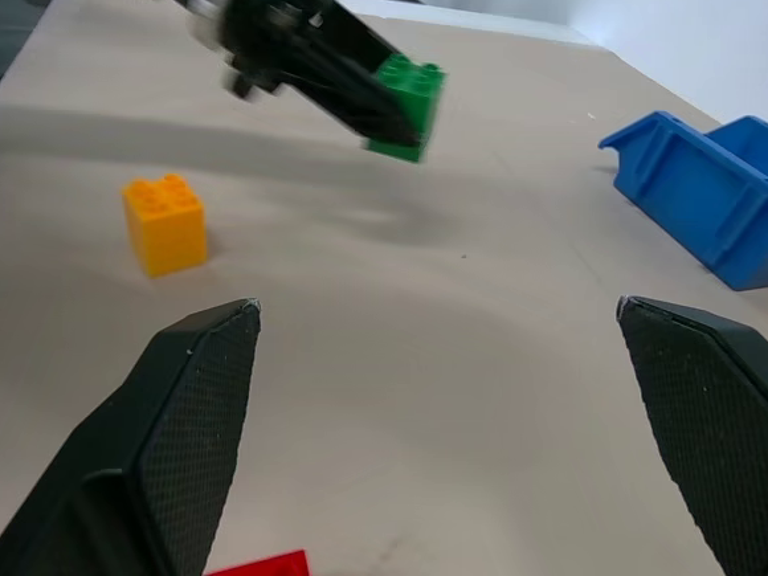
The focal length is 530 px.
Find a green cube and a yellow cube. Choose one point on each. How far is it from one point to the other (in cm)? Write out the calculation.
Green cube: at (407, 103), depth ≈ 27.0 cm
Yellow cube: at (167, 220), depth ≈ 25.5 cm
Difference across the image ≈ 13.1 cm
Depth difference = 27.0 - 25.5 = 1.5 cm
Straight-line distance = √(difference across the image² + depth difference²) = √(13.1² + 1.5²) = 13.2 cm
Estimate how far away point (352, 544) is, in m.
0.19
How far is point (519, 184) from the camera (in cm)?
43.8
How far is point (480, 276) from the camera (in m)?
0.33
